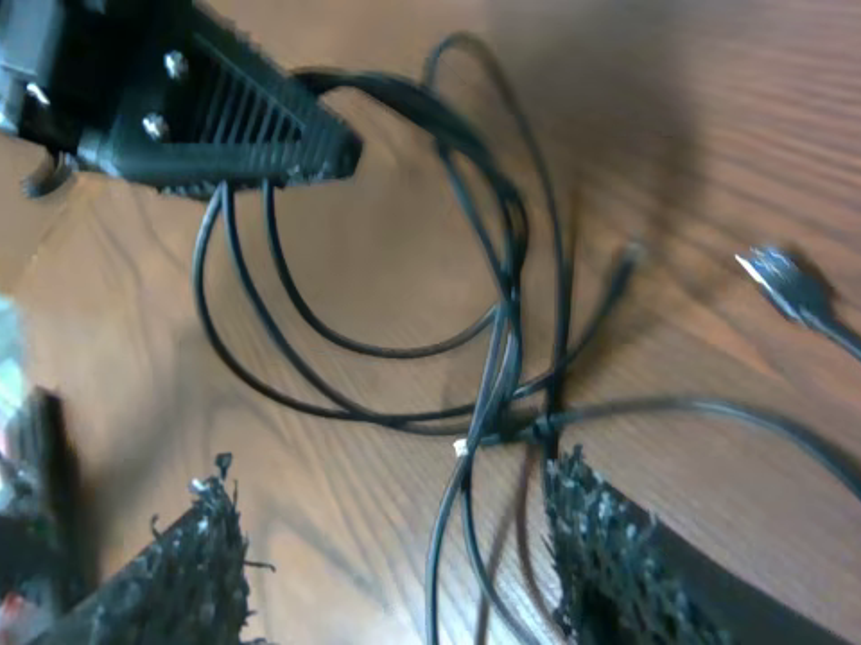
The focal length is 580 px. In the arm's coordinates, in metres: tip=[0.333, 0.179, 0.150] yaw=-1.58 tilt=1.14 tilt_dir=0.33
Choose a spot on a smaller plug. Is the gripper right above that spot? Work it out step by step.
Smaller plug: at (795, 287)
Where the gripper would land: (641, 631)
Gap right in the image ≈ 0.085 m
Gap up in the image ≈ 0.107 m
Image right, in the arm's axes = (cos(yaw), sin(yaw)) = (cos(-1.58), sin(-1.58)) = (-0.009, -1.000)
Image up, in the arm's axes = (-sin(yaw), cos(yaw)) = (1.000, -0.009)
Move = gap right × image right + gap up × image up = 0.085 × (-0.009, -1.000) + 0.107 × (1.000, -0.009) = (0.106, -0.086) m
Target = tip + move = (0.333, 0.179) + (0.106, -0.086) = (0.439, 0.093) m
Distance to move = √(0.106² + (-0.086)²) = 0.136 m
Lined up (within 0.02 m)? 0.136 ≥ 0.02, so no
